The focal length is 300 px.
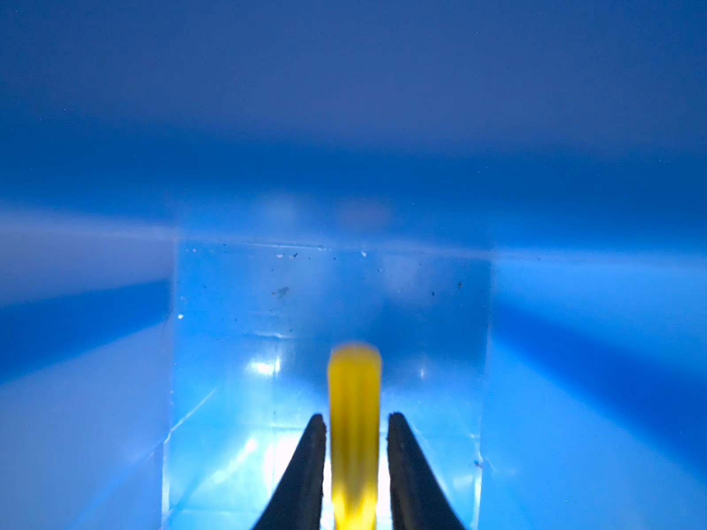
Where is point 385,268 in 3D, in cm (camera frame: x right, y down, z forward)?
(1.2, 0.1, 11.5)

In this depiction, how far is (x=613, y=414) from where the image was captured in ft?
0.211

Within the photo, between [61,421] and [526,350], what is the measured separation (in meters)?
0.131

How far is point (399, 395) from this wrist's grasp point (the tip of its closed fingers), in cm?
3.0

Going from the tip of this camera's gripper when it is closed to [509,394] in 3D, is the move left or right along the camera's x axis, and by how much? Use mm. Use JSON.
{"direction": "right", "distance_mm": 53}

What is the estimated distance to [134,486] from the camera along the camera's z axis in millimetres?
104

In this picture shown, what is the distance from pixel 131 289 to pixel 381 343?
3.43 inches

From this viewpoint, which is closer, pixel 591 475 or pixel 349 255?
pixel 591 475

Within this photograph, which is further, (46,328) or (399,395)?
(399,395)

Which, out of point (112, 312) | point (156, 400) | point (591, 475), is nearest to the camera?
point (591, 475)

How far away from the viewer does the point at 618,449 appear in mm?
63

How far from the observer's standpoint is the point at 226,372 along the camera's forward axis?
12.0cm

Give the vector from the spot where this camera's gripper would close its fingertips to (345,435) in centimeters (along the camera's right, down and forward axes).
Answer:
(-0.4, 0.4, 0.5)

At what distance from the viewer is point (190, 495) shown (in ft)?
0.405

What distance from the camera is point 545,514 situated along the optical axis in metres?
0.084

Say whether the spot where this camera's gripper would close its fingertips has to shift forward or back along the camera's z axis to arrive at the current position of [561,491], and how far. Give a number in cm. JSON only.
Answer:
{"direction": "back", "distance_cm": 1.7}

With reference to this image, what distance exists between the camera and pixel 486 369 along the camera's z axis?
11.7 centimetres

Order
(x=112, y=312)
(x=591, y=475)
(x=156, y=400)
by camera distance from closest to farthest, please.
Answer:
(x=591, y=475), (x=112, y=312), (x=156, y=400)

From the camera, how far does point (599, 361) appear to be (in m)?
0.068

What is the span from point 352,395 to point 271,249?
2.29 inches

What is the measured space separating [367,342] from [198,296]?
0.223 feet

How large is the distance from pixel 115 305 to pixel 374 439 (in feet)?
0.297

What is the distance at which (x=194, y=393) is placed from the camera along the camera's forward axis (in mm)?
120

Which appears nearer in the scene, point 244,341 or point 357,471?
point 357,471

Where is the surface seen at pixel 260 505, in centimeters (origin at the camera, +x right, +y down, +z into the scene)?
(-3.8, 9.1, 12.3)

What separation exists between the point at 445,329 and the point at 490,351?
0.063ft

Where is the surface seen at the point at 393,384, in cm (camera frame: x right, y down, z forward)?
(1.6, 4.5, 11.9)
